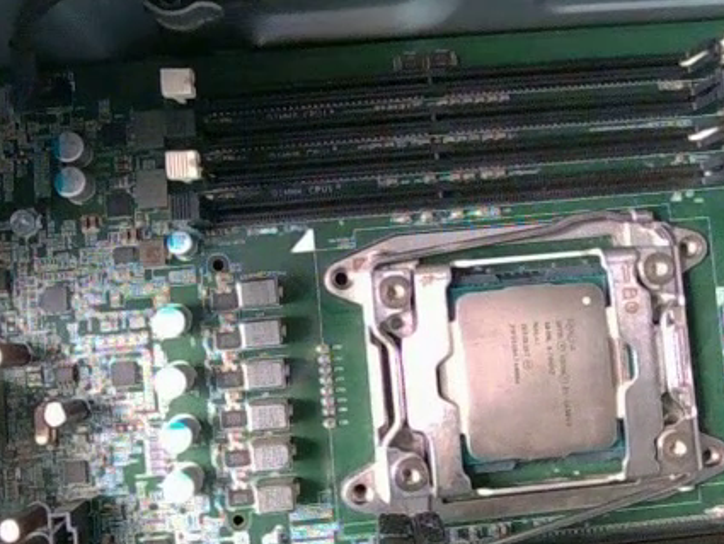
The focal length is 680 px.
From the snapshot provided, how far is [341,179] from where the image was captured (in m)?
0.178

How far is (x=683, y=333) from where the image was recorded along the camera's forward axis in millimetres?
175

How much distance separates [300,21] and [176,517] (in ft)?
0.437

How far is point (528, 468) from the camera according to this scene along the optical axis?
0.175 m

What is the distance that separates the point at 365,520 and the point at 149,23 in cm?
13.7

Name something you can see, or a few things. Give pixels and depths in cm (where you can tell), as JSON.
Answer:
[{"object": "thin wire lever", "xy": [614, 507]}, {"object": "silver cpu cover", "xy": [406, 357], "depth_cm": 17.2}]

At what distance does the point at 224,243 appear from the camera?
17.8 centimetres

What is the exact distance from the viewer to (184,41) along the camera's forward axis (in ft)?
0.576

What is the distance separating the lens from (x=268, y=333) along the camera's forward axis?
0.556ft

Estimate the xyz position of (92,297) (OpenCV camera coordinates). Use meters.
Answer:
(-0.070, 0.007, 0.176)

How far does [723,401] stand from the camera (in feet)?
0.590

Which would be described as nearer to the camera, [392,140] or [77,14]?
[77,14]

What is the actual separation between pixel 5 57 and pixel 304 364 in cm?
11.2

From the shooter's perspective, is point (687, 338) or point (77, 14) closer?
point (77, 14)

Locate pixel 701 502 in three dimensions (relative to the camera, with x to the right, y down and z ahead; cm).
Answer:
(9.0, 6.1, 17.8)

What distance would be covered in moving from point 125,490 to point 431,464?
3.12 inches

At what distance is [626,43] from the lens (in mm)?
183
